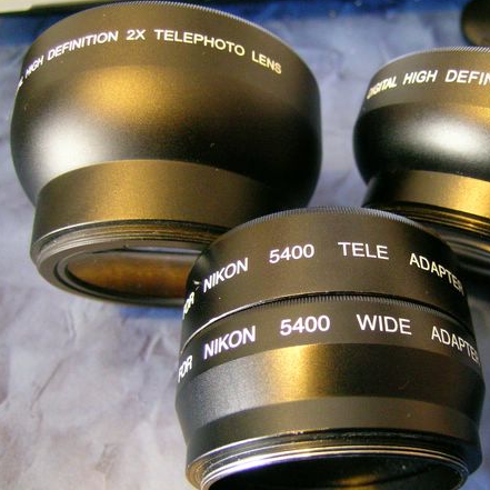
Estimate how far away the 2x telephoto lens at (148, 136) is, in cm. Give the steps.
Edge pixels: (12, 153), (322, 153)
Real size ≈ 7.3 cm
Size in pixels = 322 − 12 = 310 px
Focal length ≈ 580 px
Distance from the camera = focal length × real size / size in pixels = 580 × 7.3 / 310 = 13.7 cm
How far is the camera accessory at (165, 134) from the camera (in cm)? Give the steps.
Edge pixels: (11, 153), (321, 153)
Real size ≈ 7.3 cm
Size in pixels = 321 − 11 = 310 px
Distance from the camera = focal length × real size / size in pixels = 580 × 7.3 / 310 = 13.7 cm
